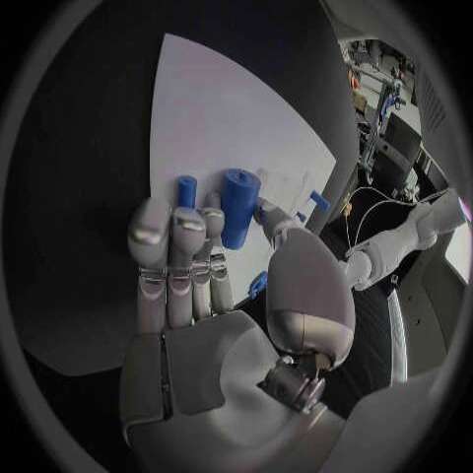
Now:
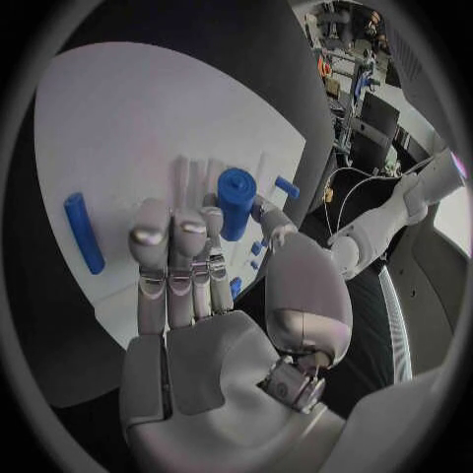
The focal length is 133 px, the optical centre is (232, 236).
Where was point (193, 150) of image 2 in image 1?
[268, 164]
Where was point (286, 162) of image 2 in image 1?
[319, 178]
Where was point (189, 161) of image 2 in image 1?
[264, 171]
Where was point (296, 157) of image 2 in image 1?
[327, 174]
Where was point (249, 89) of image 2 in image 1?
[306, 122]
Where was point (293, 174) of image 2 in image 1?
[322, 188]
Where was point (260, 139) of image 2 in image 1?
[307, 160]
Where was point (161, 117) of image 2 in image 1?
[255, 136]
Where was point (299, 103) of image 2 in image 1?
[335, 131]
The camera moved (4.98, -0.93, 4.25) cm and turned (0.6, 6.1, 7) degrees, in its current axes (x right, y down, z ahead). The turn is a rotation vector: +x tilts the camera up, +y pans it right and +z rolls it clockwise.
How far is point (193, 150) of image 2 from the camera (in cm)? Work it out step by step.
Same point in image 1: (268, 164)
Lens distortion: too large to triangulate
Estimated depth ≈ 10.0 cm
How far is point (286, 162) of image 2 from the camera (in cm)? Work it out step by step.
Same point in image 1: (319, 178)
Lens distortion: too large to triangulate
Estimated depth ≈ 21.4 cm
